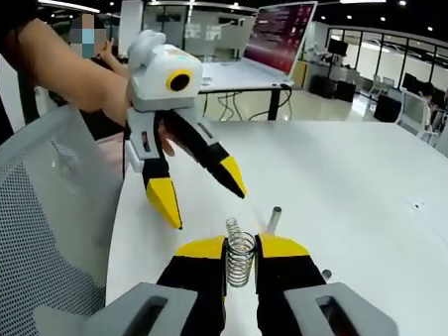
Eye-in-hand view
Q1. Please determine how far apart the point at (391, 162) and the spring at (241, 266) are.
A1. 647 mm

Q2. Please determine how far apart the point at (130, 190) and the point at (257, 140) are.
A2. 350 mm

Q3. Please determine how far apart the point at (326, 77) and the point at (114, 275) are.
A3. 5250 mm

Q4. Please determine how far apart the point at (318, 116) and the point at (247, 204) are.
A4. 3305 mm

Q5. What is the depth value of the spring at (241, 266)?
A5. 115 mm

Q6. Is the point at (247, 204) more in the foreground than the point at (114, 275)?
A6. no

